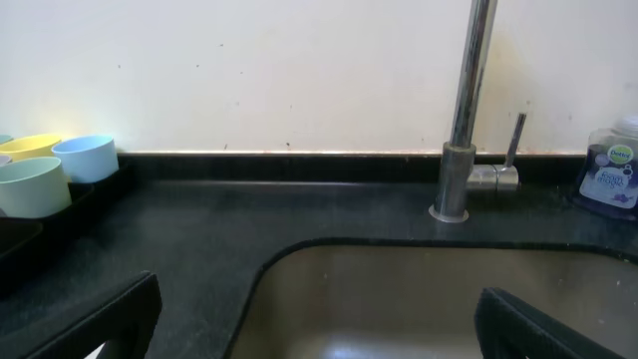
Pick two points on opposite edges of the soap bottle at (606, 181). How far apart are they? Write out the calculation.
True size ≈ 11.0 cm
Edge pixels: (606, 129), (606, 214)
Size in pixels = 214 - 129 = 85 px
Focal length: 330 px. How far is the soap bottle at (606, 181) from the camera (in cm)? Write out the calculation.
Distance from the camera = focal length × true size / size in pixels = 330 × 11.0 / 85 = 42.7 cm
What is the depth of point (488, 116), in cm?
46.6
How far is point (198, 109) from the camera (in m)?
0.487
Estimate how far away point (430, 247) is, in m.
0.364
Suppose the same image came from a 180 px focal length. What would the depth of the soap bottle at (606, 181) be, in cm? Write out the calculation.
Distance from the camera = focal length × true size / size in pixels = 180 × 11.0 / 85 = 23.3 cm
